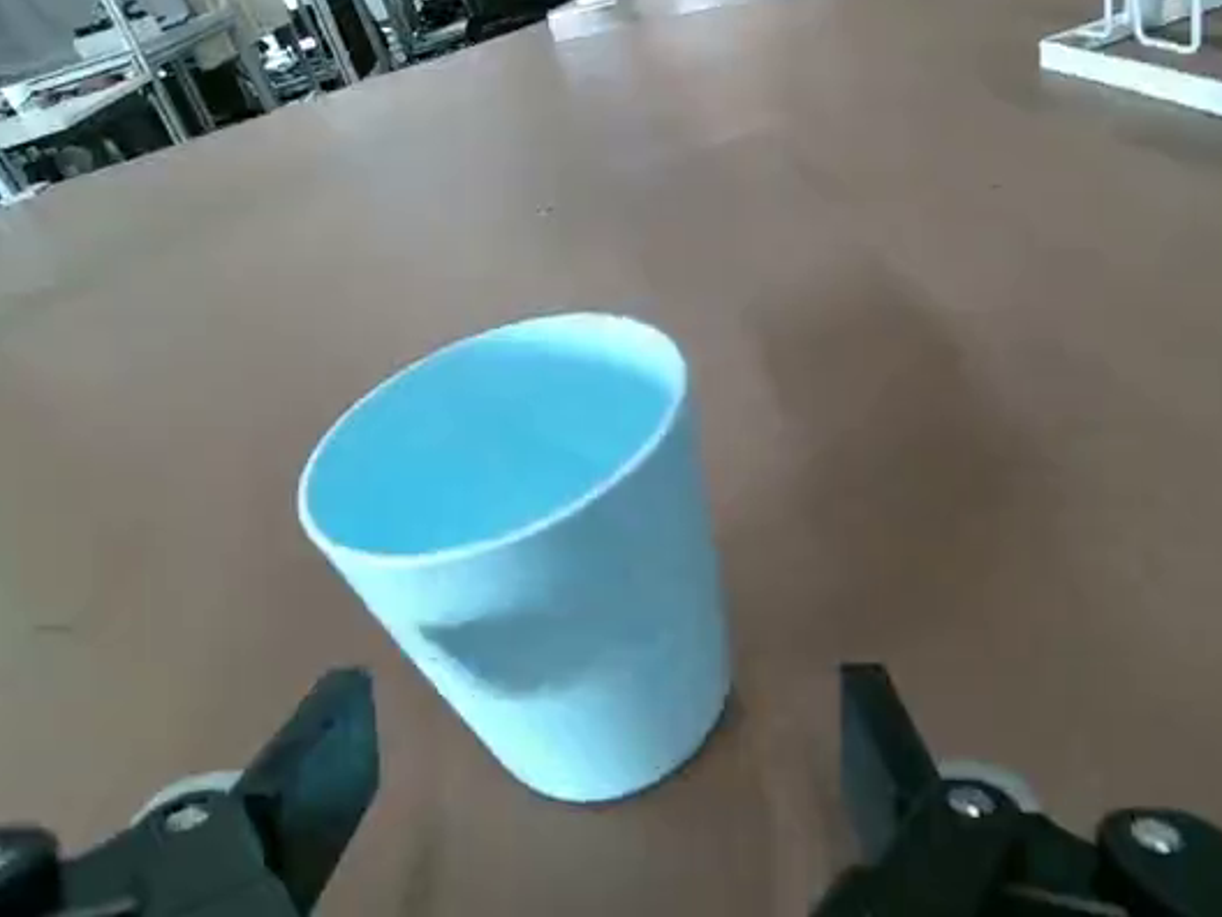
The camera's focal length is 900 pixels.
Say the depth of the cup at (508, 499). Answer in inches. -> about 8 inches
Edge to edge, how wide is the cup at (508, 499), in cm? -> about 6 centimetres
